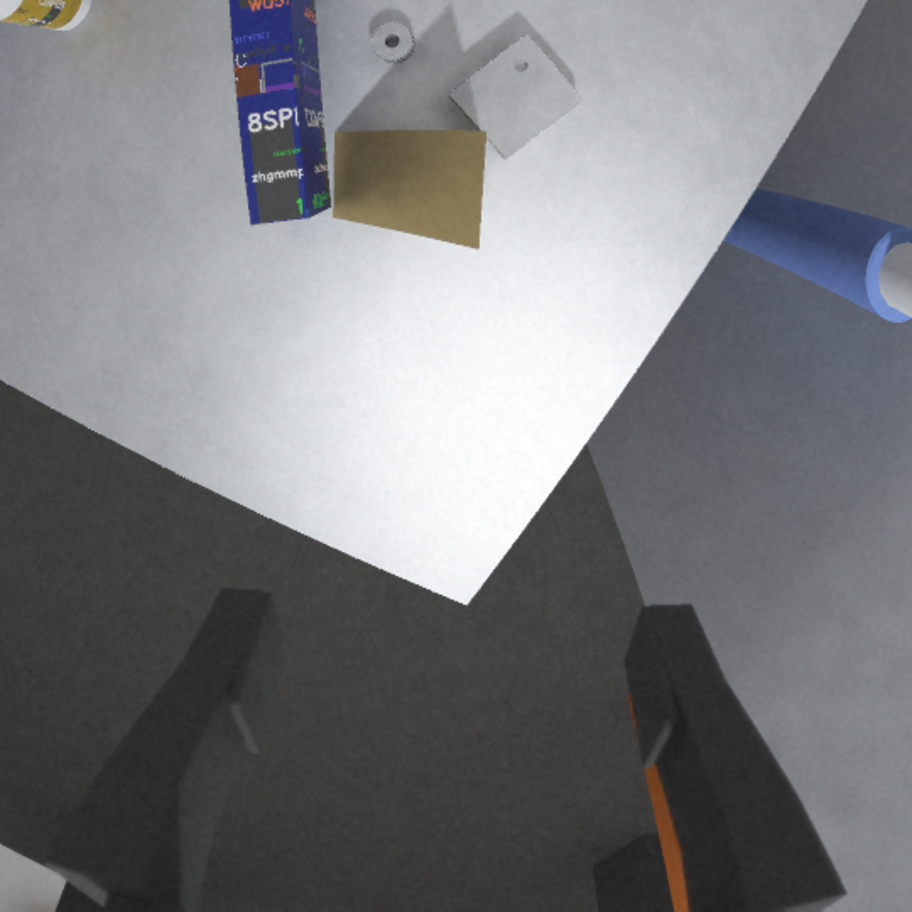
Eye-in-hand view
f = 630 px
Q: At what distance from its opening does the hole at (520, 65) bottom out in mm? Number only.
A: 8
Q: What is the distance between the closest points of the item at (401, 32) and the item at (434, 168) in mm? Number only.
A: 54
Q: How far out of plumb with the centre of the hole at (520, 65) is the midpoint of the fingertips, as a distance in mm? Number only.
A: 158
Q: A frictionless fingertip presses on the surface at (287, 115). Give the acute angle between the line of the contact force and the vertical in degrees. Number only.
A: 1
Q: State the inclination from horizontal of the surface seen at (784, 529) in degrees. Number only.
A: 90
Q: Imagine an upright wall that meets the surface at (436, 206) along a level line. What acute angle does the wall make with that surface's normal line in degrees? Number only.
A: 51
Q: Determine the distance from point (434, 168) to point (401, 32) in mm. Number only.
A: 133
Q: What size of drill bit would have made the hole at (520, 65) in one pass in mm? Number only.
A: 10
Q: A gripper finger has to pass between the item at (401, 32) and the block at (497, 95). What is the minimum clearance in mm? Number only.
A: 44
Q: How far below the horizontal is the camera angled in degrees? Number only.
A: 62
